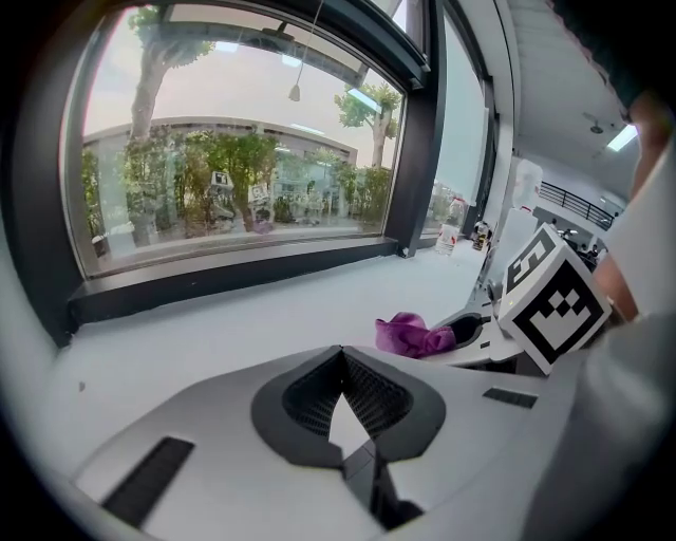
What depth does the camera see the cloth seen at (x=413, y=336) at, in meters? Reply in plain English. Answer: Measured from the camera, the cloth seen at (x=413, y=336) is 0.151 meters away.
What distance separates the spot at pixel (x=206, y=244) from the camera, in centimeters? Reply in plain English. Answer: Seen from the camera, the spot at pixel (x=206, y=244) lies at a depth of 27.2 centimeters.
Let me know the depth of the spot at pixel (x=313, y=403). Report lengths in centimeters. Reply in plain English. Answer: The distance between the lens and the spot at pixel (x=313, y=403) is 7.0 centimeters.
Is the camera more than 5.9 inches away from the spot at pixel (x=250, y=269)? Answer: yes
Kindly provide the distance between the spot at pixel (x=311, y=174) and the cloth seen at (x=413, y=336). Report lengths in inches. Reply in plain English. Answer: A straight line from the spot at pixel (x=311, y=174) to the cloth seen at (x=413, y=336) would be 15.5 inches long.
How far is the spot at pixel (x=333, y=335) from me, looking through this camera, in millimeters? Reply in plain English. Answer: In camera coordinates, the spot at pixel (x=333, y=335) has a depth of 214 millimeters.
